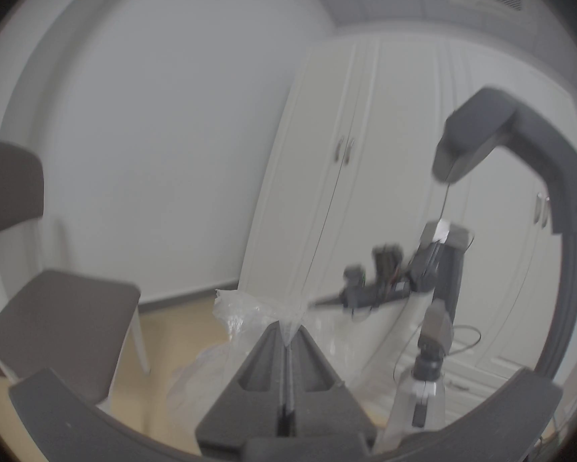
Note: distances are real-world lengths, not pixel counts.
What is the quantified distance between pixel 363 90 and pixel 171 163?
91.2cm

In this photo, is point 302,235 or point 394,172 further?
point 302,235

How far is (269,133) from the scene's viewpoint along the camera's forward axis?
1.045 metres

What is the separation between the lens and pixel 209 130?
0.750 m

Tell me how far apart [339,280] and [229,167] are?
2.681 ft

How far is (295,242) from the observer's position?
2.541ft

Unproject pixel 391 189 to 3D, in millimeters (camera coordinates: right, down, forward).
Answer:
(368, -148, 554)

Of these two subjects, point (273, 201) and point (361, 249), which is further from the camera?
point (273, 201)

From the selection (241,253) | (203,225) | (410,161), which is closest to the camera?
(410,161)

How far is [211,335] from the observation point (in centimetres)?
80.7

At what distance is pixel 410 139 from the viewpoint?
1.662 ft

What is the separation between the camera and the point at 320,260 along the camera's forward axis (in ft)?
2.304

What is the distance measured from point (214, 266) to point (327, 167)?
2.915ft

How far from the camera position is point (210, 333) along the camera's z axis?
0.811 m

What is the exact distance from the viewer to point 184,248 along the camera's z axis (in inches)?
33.42

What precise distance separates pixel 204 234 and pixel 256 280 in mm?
397

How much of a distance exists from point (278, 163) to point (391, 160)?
518mm

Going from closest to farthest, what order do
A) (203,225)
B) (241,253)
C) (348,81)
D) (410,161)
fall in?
(410,161) → (348,81) → (203,225) → (241,253)

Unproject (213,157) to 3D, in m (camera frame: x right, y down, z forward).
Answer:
(-0.390, -0.389, 0.821)

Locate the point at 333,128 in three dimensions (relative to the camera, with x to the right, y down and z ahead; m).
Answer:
(0.197, -0.442, 0.674)

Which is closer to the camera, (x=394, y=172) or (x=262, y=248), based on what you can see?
(x=394, y=172)

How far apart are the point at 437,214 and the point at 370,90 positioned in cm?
57.7

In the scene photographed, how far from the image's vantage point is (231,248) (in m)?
1.126
